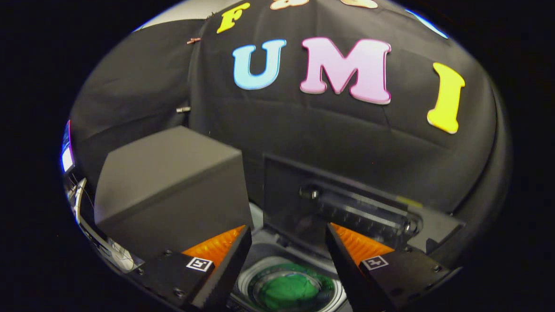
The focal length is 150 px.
Question: Estimate the distance between the camera and the surface at (342, 198).
[1] 19.6 cm
[2] 9.7 cm
Answer: 1

Question: How far is the surface at (275, 229) from where the picture was taken?
[1] 32.0 cm
[2] 45.2 cm
Answer: 1

Question: How much farther than the surface at (353, 239) is the surface at (384, 117) from the camera?
[1] 71.2 cm
[2] 20.6 cm
[3] 11.1 cm
[4] 38.3 cm
Answer: 4

Question: What's the depth of the surface at (286, 253) in this frame?
[1] 280.1 cm
[2] 130.7 cm
[3] 61.0 cm
[4] 28.5 cm
Answer: 4

Question: Quick one: depth of the surface at (385, 92)?
[1] 19.9 cm
[2] 43.5 cm
Answer: 2

Question: distance the surface at (342, 198) and the surface at (353, 239)
[1] 3.6 cm
[2] 2.1 cm
[3] 6.2 cm
[4] 10.7 cm
Answer: 4

Question: Camera distance of the surface at (240, 160)?
[1] 56.1 cm
[2] 29.2 cm
[3] 107.5 cm
[4] 206.3 cm
Answer: 2

Question: Length of the straight line joining the surface at (240, 160) and the surface at (286, 253)?
[1] 60.6 cm
[2] 39.4 cm
[3] 25.7 cm
[4] 16.7 cm
Answer: 3

